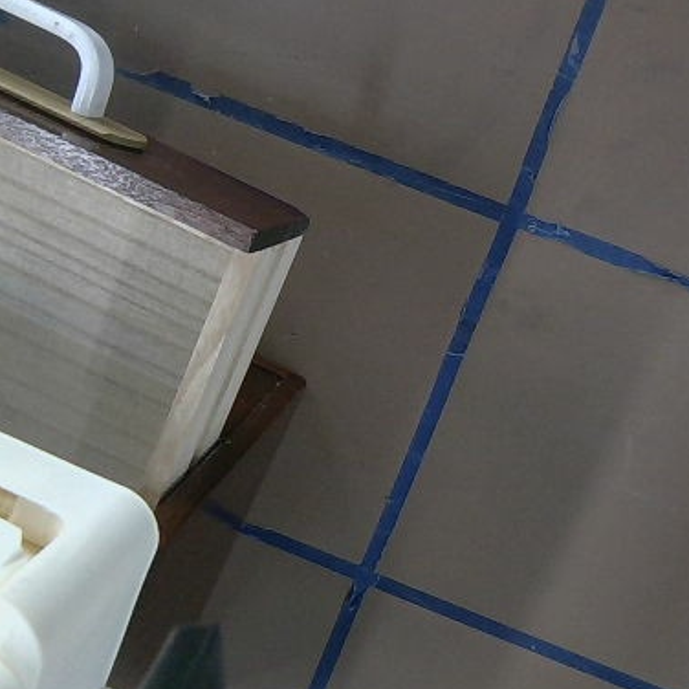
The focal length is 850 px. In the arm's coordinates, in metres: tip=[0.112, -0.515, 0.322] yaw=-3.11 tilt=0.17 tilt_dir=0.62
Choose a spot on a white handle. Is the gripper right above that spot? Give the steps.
White handle: at (98, 70)
Going straight down, the gripper lands at: (515, 327)
Gap right in the picture: about -0.151 m
Gap up in the picture: about 0.128 m
Picture right, in the arm's axes = (cos(yaw), sin(yaw)) = (cos(-3.11), sin(-3.11)) = (-1.000, -0.032)
Picture up, in the arm's axes = (-sin(yaw), cos(yaw)) = (0.032, -1.000)
Move = gap right * picture right + gap up * picture up = -0.151 * (-1.000, -0.032) + 0.128 * (0.032, -1.000) = (0.155, -0.123) m
Goal = tip + move = (0.112, -0.515) + (0.155, -0.123) = (0.267, -0.638) m
Length of the move = sqrt(0.155^2 + (-0.123)^2) = 0.198 m
Lined up (within 0.02 m)? 0.198 >= 0.02, so no
